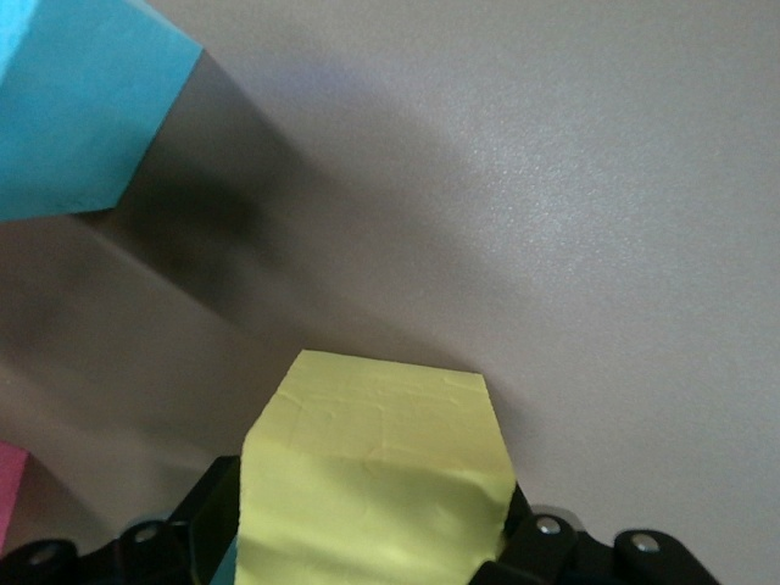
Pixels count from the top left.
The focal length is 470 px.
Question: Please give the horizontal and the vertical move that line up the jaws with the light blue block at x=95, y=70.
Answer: 5.7 cm to the left, 11.7 cm up

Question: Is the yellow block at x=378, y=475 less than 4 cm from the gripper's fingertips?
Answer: no

